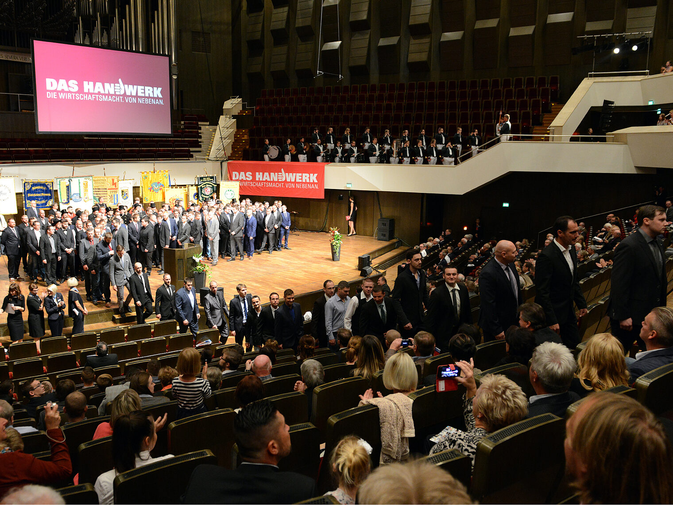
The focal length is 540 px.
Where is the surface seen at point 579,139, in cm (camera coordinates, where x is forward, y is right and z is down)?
(1340, 605, -281)

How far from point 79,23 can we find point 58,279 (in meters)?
14.6

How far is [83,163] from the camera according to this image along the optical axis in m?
15.3

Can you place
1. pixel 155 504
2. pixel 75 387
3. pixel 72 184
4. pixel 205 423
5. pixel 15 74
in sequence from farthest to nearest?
pixel 15 74 > pixel 72 184 > pixel 75 387 > pixel 205 423 > pixel 155 504

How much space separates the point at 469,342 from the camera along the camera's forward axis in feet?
10.3

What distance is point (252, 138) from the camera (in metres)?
18.2

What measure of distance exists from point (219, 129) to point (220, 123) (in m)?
0.28

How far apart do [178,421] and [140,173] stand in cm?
1493

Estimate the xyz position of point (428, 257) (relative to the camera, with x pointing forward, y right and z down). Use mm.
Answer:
(11969, 2043, 118)

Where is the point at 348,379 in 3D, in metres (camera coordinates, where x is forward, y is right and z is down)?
(3.16, 0.07, 0.74)

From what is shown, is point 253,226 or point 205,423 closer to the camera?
point 205,423

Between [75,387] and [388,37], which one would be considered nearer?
[75,387]

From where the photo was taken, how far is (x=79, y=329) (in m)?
8.22

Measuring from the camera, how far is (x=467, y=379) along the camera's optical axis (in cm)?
263

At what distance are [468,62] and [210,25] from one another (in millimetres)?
10440

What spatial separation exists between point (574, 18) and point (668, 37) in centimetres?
250

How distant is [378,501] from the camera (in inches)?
41.9

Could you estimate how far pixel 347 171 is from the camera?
51.6ft

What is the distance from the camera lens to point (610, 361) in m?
2.57

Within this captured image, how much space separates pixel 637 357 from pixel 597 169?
10.7 metres

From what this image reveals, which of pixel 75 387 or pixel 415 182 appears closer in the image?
pixel 75 387

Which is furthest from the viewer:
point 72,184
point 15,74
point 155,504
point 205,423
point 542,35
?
point 15,74

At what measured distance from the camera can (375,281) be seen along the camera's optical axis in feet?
32.3
